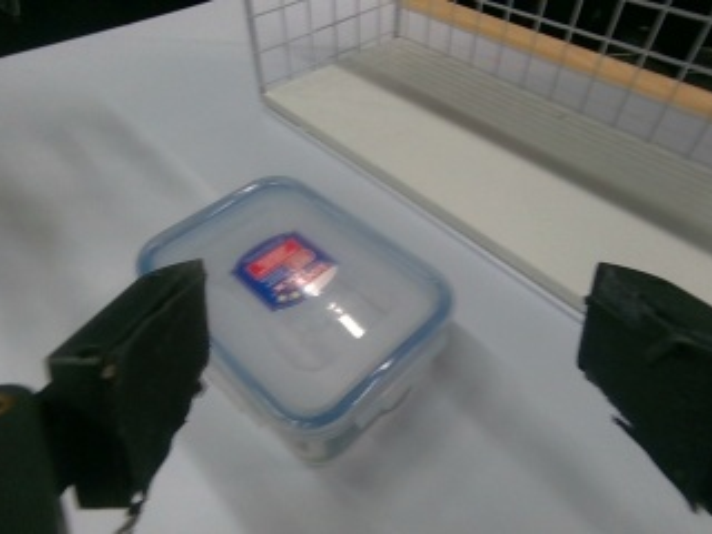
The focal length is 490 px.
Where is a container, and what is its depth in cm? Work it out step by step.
Pixel: (305, 301)
Endpoints: (221, 364), (381, 236)
Size in pixels = sqrt((381 - 221)**2 + (364 - 236)**2) = 205 px
Physical size ~ 8.8 cm
Distance = focal length * physical size / size in pixels = 490 * 8.8 / 205 = 21.0 cm
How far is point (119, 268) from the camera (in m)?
0.276
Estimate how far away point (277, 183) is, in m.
0.246
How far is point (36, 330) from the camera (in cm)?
24.7
